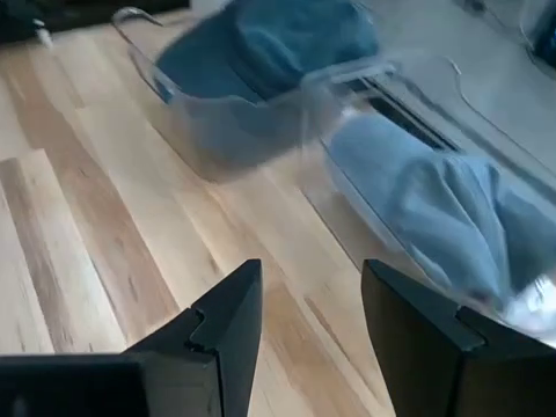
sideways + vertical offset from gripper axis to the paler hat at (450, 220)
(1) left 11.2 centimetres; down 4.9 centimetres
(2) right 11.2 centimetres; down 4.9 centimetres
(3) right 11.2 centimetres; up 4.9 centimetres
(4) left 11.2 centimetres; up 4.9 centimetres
(2) right 11.2 centimetres; down 4.9 centimetres
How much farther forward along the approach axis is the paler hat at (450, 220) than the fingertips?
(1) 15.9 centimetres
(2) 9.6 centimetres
(1) 15.9 centimetres
